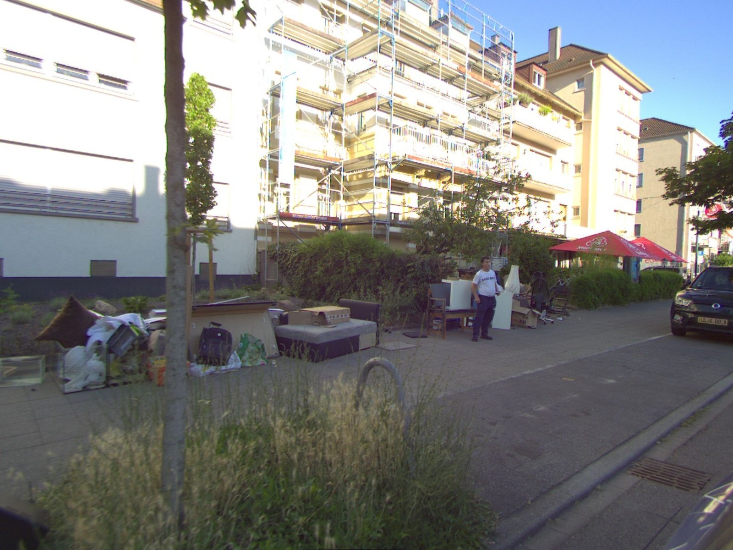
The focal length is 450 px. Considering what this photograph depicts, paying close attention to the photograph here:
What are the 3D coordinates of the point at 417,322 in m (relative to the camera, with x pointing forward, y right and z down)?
(9.69, 1.08, 0.98)

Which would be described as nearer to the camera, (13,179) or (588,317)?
(13,179)

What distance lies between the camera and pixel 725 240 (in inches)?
2262

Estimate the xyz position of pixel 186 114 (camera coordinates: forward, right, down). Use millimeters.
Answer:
(2225, -893, -765)

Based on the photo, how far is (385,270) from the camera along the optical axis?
420 inches

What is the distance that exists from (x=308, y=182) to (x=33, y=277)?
911cm

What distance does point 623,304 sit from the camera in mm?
16816

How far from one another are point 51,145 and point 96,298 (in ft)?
13.1

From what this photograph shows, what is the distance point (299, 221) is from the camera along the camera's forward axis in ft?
53.9

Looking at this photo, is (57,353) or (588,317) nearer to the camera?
(57,353)

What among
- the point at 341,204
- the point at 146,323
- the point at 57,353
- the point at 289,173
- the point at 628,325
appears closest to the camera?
the point at 57,353

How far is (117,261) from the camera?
11.1 m

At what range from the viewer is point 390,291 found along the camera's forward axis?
32.6 feet

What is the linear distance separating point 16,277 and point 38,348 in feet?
18.2

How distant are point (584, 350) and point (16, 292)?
1157 centimetres

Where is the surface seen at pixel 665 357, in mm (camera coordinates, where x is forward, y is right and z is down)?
(7741, 4976, 1320)

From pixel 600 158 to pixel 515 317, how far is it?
23.7 metres

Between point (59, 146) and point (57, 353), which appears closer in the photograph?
point (57, 353)

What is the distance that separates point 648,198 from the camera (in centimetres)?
5128

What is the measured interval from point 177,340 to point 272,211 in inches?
418

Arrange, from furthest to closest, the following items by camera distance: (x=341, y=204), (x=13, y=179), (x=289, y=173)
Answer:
1. (x=341, y=204)
2. (x=289, y=173)
3. (x=13, y=179)

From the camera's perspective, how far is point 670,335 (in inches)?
396

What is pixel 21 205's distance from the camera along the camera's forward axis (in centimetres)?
982
